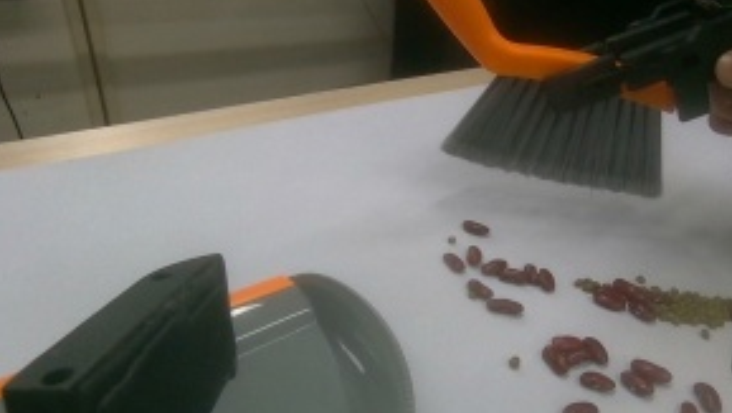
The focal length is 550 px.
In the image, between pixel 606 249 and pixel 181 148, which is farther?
pixel 181 148

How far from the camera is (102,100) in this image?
143.8 cm

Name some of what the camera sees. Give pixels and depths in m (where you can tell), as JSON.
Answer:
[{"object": "bristles", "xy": [555, 138]}, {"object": "beans", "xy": [581, 348], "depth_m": 0.240}]

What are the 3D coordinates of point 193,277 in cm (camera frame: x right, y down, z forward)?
(-2.4, 1.0, 8.1)

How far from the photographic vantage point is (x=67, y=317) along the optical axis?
0.254 m

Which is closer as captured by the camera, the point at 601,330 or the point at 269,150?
the point at 601,330

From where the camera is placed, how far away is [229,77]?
160.9 cm

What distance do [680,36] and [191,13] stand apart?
55.59 inches

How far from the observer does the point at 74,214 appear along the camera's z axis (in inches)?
13.01

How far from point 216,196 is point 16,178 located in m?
0.120

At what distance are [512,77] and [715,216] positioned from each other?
18.2 cm

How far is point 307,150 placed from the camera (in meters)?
0.420

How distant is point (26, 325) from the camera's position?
0.249m

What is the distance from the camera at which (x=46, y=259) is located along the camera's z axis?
11.49 inches

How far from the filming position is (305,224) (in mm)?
330

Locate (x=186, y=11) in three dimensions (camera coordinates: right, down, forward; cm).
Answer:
(-44.7, -48.9, 147.5)

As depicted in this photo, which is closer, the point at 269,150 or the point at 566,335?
the point at 566,335

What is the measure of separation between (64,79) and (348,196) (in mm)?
1239
